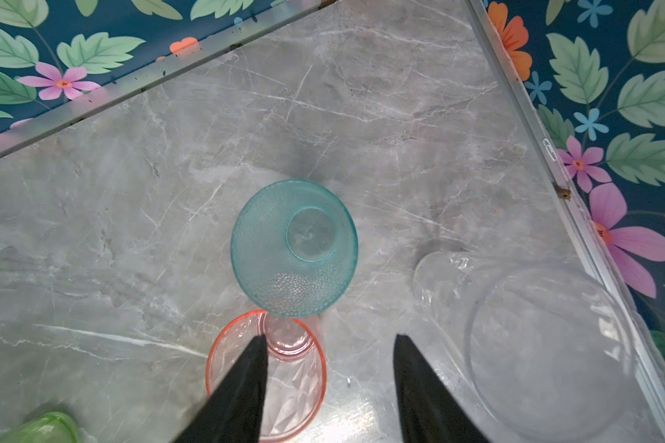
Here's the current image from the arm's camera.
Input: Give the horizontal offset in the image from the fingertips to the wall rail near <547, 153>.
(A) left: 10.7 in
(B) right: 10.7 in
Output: (B)
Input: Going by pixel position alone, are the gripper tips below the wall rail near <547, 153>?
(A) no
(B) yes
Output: (B)
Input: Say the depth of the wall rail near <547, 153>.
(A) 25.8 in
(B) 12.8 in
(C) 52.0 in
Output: (B)
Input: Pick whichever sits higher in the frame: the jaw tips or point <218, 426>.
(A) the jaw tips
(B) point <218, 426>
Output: (A)
